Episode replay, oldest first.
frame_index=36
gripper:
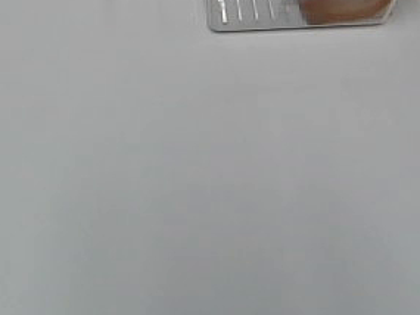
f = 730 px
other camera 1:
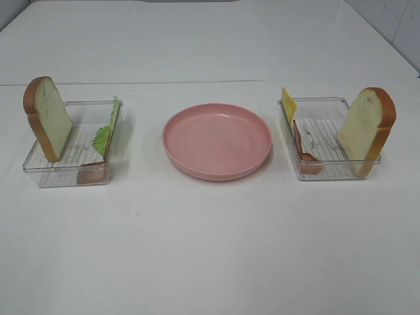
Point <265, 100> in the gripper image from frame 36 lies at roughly 0.449 m from the camera.
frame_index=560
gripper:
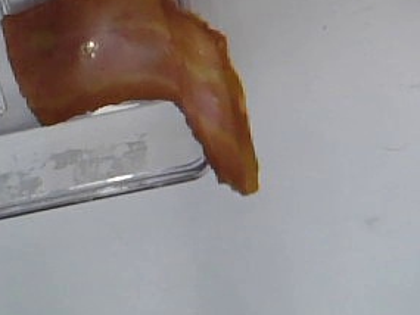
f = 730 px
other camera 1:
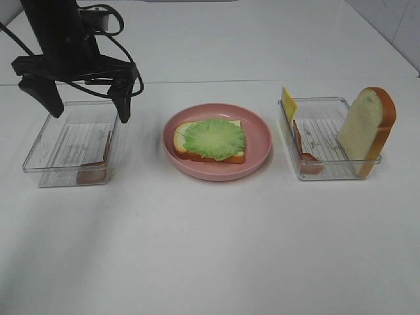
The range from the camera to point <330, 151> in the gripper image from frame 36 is 0.430 m.
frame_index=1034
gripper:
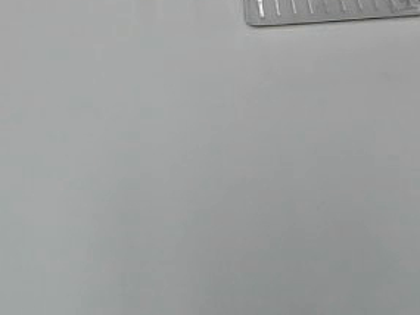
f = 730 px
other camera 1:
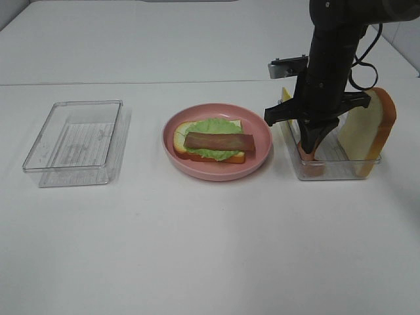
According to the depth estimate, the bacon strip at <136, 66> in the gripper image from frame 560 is 0.241 m from the camera.
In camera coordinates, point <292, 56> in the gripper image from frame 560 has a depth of 0.250 m.
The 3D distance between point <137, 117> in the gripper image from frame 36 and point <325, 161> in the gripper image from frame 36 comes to 0.113 m.
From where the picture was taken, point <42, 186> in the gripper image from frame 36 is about 0.408 m away.
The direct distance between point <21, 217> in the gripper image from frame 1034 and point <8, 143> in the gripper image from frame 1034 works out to 0.050 m.
